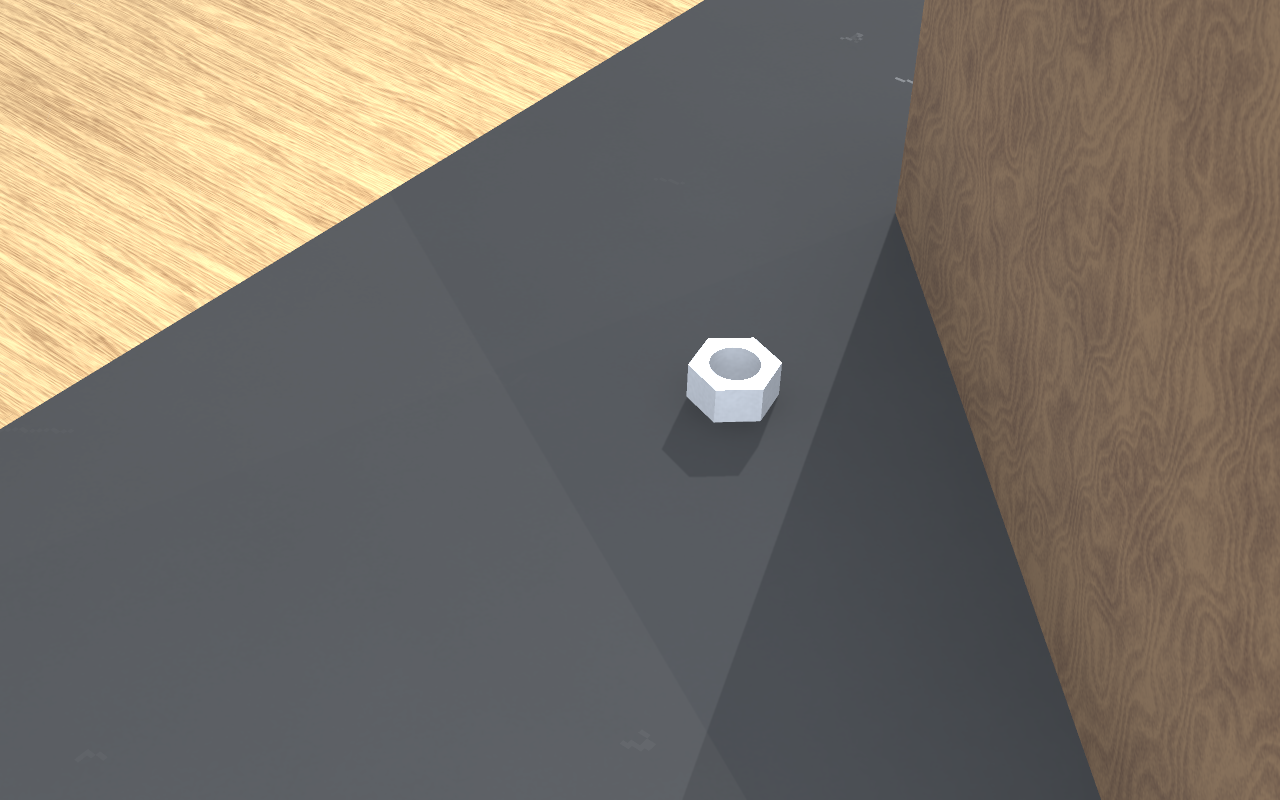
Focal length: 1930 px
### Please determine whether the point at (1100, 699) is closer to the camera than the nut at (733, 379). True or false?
True

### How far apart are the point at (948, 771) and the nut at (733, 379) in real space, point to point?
8.2cm

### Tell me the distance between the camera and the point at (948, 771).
25.0cm

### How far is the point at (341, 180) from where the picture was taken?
181.2cm

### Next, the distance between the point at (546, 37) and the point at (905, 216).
172.8cm

